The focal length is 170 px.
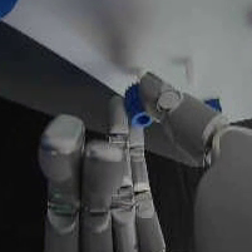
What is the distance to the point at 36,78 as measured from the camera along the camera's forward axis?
0.16 metres

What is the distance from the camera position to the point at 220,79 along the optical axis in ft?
0.46

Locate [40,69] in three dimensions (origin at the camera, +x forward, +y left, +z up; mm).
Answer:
(147, 79, 42)

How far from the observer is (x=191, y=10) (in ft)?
0.28

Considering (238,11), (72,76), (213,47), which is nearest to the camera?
(238,11)

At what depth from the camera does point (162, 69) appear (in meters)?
0.14

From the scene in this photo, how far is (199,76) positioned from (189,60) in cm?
2.4

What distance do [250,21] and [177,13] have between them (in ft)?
0.15

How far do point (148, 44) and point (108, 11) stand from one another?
0.114 ft

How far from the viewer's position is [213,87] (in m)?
0.15

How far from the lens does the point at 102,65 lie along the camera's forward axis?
13.9cm

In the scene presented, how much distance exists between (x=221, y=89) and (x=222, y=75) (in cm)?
2.2

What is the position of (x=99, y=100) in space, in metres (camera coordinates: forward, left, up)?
(0.200, 0.031, 0.024)

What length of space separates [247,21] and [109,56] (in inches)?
3.89

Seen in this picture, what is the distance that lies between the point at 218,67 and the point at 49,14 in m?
0.13

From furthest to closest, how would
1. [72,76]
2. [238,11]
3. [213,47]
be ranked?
[72,76], [213,47], [238,11]

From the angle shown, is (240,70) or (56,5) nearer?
(56,5)

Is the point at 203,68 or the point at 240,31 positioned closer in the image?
the point at 240,31

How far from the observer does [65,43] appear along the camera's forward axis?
117 millimetres

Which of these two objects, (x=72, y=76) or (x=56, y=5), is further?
(x=72, y=76)

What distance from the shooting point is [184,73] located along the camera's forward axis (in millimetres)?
139

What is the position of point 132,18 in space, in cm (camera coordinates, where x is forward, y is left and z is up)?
(9.8, -0.2, 5.3)

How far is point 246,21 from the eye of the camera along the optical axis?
82 millimetres
